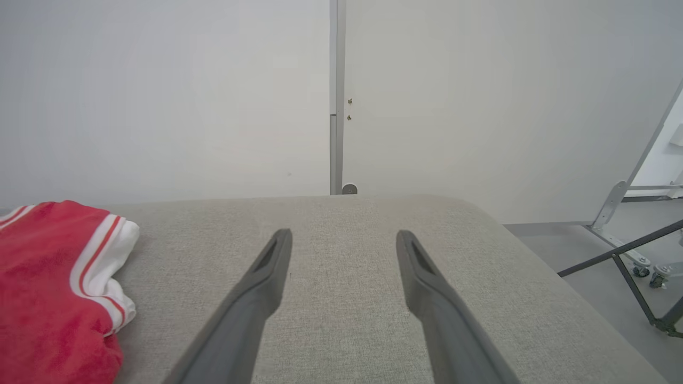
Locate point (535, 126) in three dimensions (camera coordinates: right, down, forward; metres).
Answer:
(0.515, -0.172, 0.679)

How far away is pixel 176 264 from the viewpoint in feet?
0.89

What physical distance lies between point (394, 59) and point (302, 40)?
0.659 feet

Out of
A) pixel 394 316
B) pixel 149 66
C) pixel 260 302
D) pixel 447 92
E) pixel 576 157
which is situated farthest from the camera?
pixel 576 157

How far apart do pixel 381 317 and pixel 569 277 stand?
2.990 feet

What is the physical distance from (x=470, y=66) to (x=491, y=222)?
387 millimetres

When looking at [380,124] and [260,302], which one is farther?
[380,124]

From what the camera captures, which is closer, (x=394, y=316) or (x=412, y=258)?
(x=412, y=258)

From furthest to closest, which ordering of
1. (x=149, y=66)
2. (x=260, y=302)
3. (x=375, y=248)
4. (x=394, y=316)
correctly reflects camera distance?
(x=149, y=66)
(x=375, y=248)
(x=394, y=316)
(x=260, y=302)

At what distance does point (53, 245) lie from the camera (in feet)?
0.67

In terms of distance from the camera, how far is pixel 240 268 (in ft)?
0.89

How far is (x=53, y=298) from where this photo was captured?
0.17 m

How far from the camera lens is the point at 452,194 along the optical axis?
76.1 cm

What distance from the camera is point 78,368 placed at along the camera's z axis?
14.4cm

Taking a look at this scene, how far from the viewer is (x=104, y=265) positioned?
23.2cm

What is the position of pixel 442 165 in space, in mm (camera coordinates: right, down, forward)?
(275, -70, 709)

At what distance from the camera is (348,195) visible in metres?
0.44

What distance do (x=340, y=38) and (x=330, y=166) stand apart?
28.4 cm

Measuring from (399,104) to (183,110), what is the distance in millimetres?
474

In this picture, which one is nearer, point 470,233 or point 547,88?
point 470,233

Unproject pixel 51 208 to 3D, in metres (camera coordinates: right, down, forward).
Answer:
(-0.285, 0.018, 0.243)

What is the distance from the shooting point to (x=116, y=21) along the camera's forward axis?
1.425ft

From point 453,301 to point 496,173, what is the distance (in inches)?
31.12
